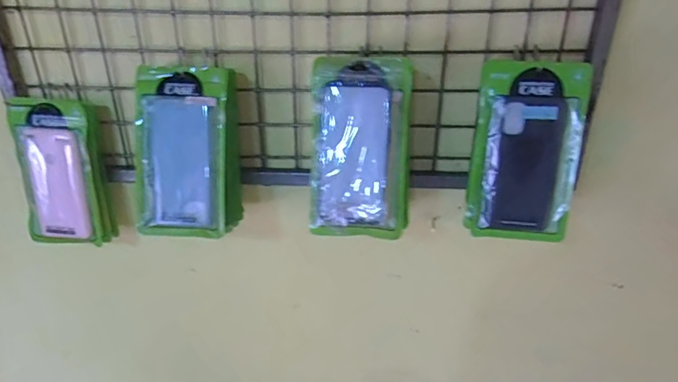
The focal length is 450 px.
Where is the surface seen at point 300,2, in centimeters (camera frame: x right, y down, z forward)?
(-4.8, -23.4, 56.0)

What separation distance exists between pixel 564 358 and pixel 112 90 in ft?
3.030

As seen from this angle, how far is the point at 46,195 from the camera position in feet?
2.071

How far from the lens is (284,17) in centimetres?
57.0

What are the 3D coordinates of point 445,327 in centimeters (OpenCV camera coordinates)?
(20.9, 26.8, 88.7)

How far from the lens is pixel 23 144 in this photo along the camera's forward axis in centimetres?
61.0

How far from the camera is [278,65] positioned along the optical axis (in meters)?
0.596

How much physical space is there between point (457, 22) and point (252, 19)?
0.843 feet

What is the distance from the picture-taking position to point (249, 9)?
565 mm

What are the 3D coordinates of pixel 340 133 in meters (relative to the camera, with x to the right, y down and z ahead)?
(0.002, -0.066, 0.516)

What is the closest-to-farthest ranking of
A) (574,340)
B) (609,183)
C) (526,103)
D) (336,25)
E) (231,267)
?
(526,103) → (336,25) → (609,183) → (231,267) → (574,340)

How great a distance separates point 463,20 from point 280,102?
0.258m

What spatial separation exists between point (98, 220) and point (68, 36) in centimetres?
25.4

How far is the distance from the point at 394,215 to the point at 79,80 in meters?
0.467

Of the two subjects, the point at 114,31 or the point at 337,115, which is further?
the point at 114,31

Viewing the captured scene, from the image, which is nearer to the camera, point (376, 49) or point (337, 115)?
point (337, 115)

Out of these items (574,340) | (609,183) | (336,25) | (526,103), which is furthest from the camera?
(574,340)

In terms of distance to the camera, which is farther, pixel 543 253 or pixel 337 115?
pixel 543 253

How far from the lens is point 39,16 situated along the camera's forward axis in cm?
58.3

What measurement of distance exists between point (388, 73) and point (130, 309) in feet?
2.050

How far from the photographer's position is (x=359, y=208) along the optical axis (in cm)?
51.9

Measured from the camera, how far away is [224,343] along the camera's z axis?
34.01 inches

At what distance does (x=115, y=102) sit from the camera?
0.630 metres
